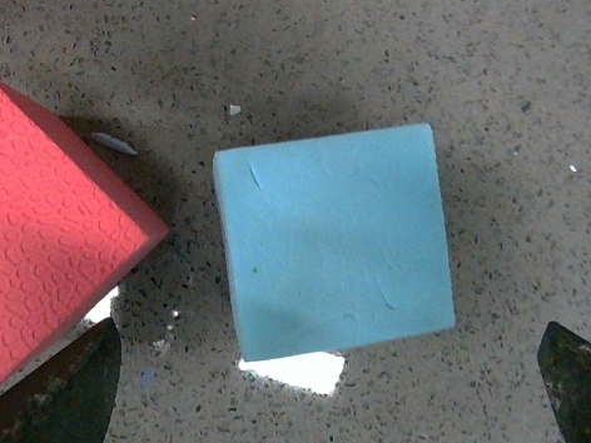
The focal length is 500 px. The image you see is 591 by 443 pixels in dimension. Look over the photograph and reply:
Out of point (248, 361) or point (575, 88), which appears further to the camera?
point (575, 88)

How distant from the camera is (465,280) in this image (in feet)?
0.671

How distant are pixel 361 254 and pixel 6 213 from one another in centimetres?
9.0

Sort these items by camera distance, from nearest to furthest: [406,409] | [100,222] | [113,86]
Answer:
[100,222] < [113,86] < [406,409]

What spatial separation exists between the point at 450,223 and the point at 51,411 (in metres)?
0.167

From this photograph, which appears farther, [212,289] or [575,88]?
[575,88]

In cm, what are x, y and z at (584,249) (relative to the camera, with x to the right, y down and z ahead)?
(12.2, 1.2, 21.4)

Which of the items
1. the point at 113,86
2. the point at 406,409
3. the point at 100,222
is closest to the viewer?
the point at 100,222

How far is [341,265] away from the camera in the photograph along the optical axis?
0.134 meters

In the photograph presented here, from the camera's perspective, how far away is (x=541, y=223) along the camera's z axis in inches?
8.30

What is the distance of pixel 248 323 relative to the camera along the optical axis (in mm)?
130

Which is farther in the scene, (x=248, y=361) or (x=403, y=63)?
(x=403, y=63)

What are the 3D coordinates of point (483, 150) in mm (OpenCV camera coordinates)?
(76, -28, 206)

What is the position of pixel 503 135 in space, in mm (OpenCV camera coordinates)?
(85, -35, 208)

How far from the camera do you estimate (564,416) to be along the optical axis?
92 millimetres

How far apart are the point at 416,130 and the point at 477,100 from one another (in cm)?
8.3

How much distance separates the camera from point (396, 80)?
0.199 meters

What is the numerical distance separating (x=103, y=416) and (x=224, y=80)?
0.132 meters

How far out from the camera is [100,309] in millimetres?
179

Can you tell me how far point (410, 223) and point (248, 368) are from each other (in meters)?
0.090

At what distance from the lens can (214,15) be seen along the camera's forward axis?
0.613 ft

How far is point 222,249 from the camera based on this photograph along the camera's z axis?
0.611ft

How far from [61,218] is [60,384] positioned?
0.192 feet
